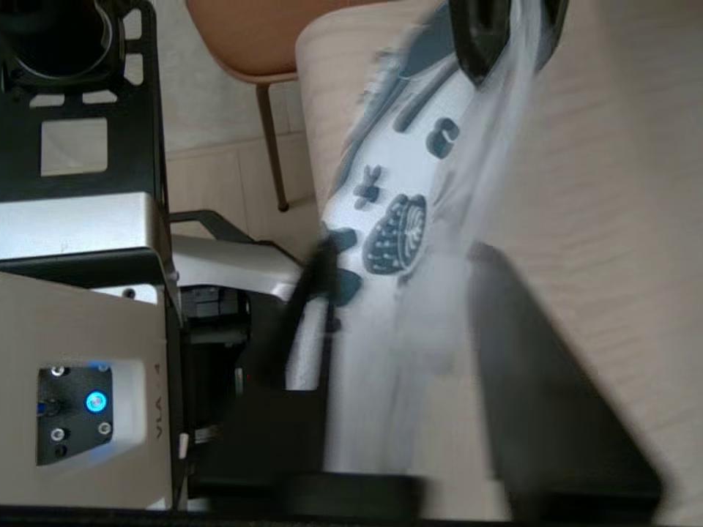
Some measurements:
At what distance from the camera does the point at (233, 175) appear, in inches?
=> approximately 44.9 inches
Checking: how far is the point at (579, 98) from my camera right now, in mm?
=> approximately 287 millimetres
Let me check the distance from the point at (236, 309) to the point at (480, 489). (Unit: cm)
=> approximately 66.4 centimetres
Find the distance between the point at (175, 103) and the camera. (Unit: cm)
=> approximately 120.2 centimetres
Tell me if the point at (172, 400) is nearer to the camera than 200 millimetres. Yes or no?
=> no
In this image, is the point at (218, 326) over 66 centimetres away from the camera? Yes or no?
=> yes
